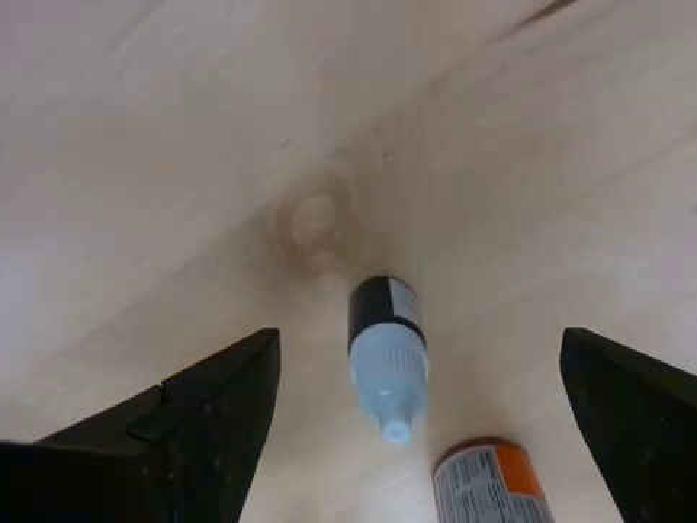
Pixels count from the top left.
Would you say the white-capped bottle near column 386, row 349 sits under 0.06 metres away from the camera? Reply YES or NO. NO.
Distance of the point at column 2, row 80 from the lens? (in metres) 0.108 metres.
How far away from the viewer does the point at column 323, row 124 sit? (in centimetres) 11.2 centimetres.
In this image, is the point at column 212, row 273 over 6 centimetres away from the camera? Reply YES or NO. YES.
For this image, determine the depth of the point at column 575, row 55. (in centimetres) 10.5 centimetres.
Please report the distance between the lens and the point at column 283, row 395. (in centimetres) 14.8 centimetres.
